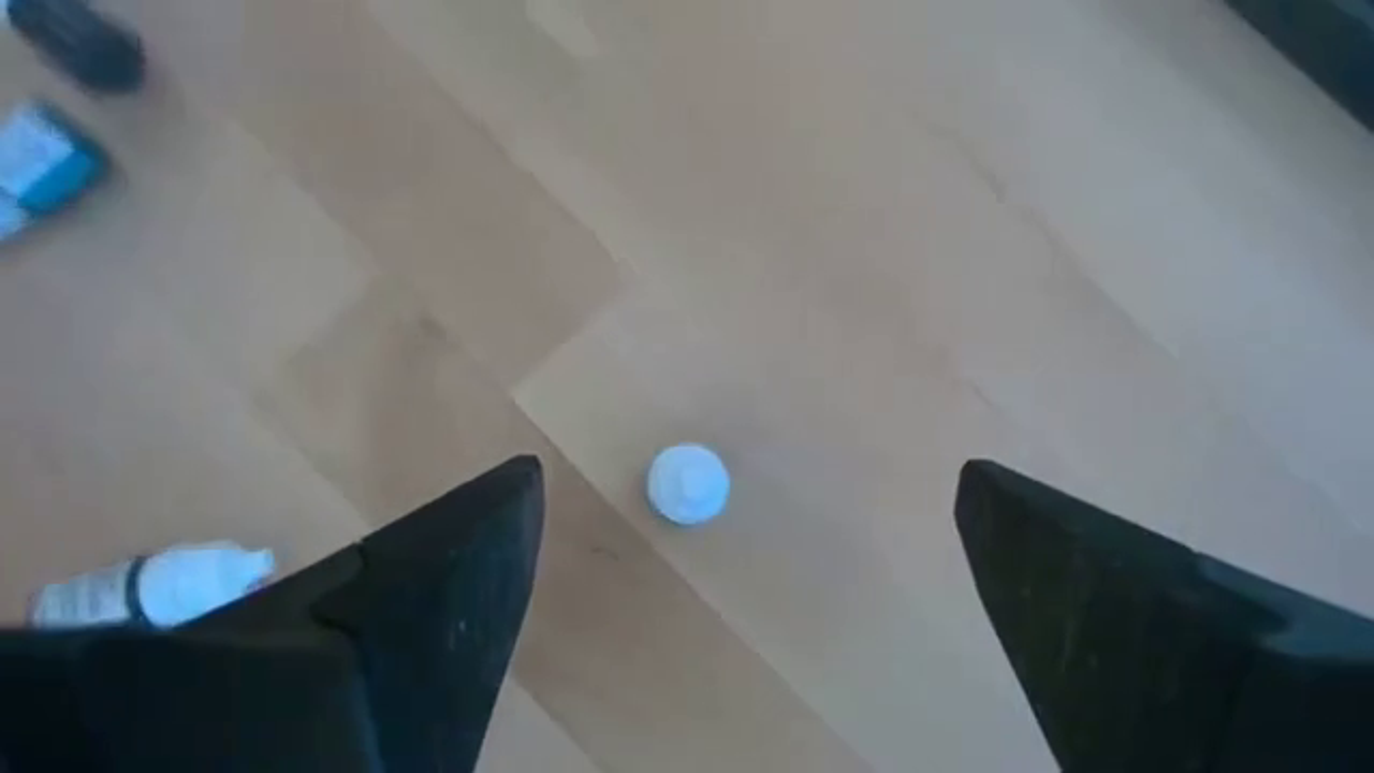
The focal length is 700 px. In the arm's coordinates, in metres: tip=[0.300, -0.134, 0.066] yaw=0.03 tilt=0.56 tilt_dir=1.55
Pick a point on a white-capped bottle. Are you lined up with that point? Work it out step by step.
White-capped bottle: at (688, 484)
Where the gripper would land: (718, 512)
Error right in the image: about -0.010 m
Error up in the image: about 0.006 m
Image right, in the arm's axes = (cos(yaw), sin(yaw)) = (cos(0.03), sin(0.03)) = (1.000, 0.030)
Image up, in the arm's axes = (-sin(yaw), cos(yaw)) = (-0.030, 1.000)
Move = error right * image right + error up * image up = -0.010 * (1.000, 0.030) + 0.006 * (-0.030, 1.000) = (-0.010, 0.006) m
Goal = tip + move = (0.300, -0.134) + (-0.010, 0.006) = (0.290, -0.128) m
Length of the move = sqrt((-0.010)^2 + 0.006^2) = 0.012 m
Lined up (within 0.02 m)? 0.012 < 0.02, so yes
